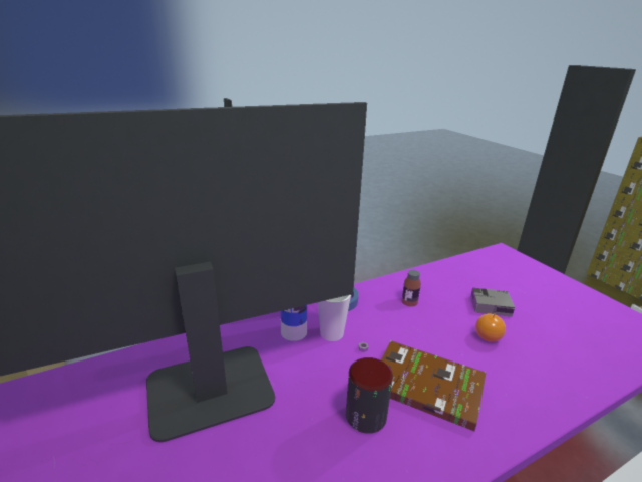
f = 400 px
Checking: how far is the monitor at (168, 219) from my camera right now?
About 58.8 centimeters.
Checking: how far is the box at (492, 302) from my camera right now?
About 99.2 centimeters.
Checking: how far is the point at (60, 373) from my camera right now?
About 79.2 centimeters.
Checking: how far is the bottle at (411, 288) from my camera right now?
About 99.5 centimeters.
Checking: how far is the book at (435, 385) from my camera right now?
About 76.3 centimeters.
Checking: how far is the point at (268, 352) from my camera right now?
About 85.7 centimeters.
